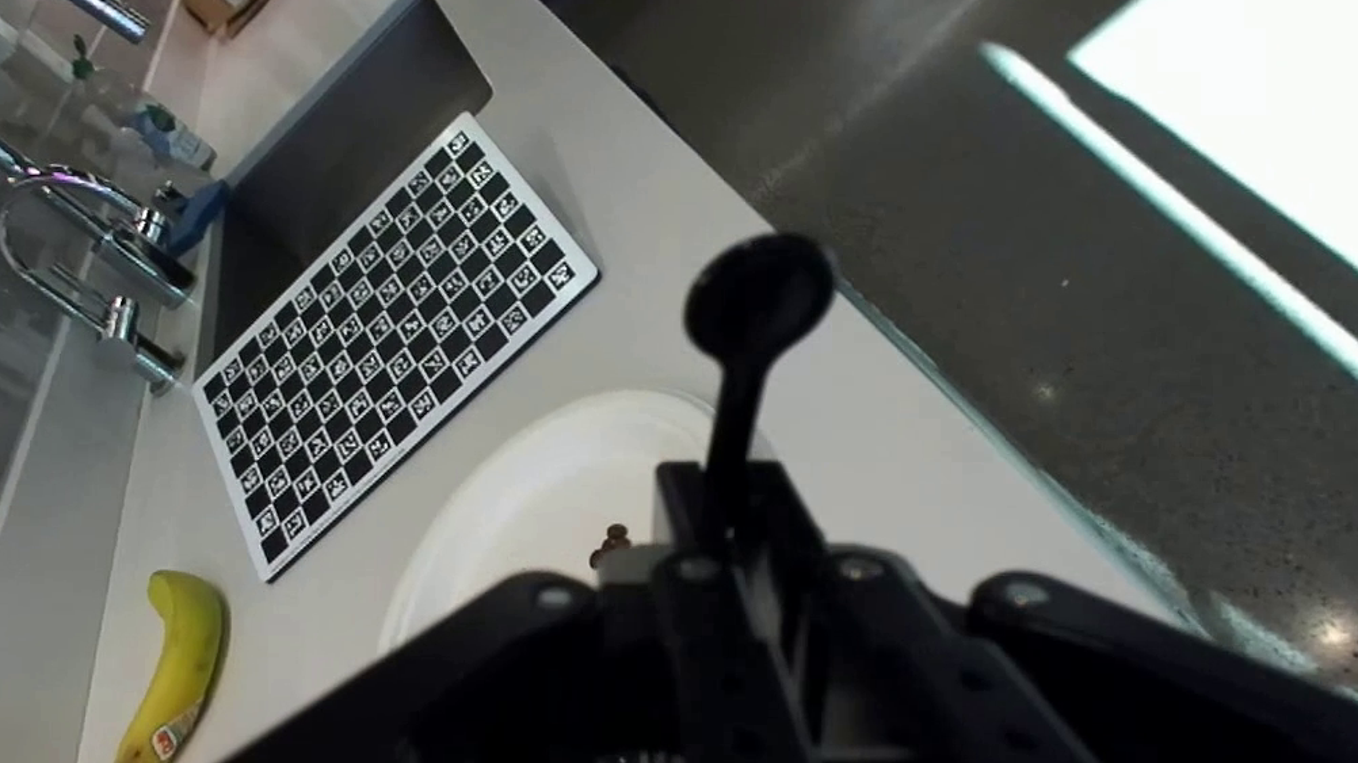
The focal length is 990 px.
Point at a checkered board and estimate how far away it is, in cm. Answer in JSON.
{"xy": [453, 271], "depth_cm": 67.4}
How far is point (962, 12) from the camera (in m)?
2.073
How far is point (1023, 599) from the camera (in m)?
0.118
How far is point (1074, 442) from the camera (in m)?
1.390
